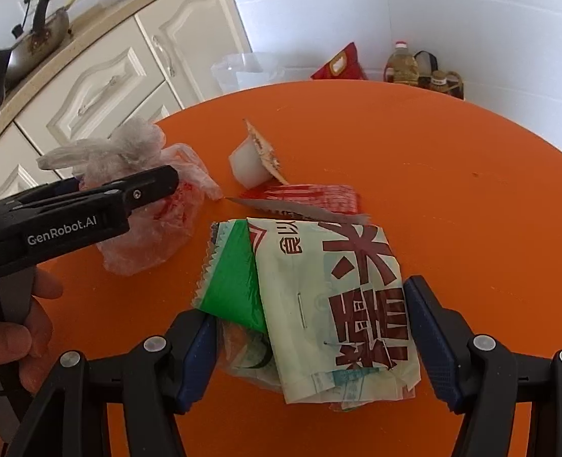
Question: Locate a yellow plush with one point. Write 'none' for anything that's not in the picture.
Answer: none

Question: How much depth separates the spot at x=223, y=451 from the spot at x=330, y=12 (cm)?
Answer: The spot at x=330, y=12 is farther by 66.2 cm.

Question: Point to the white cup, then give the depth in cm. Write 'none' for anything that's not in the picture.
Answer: x=248, y=165, 18.1 cm

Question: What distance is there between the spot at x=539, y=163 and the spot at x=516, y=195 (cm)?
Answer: 3.6 cm or so.

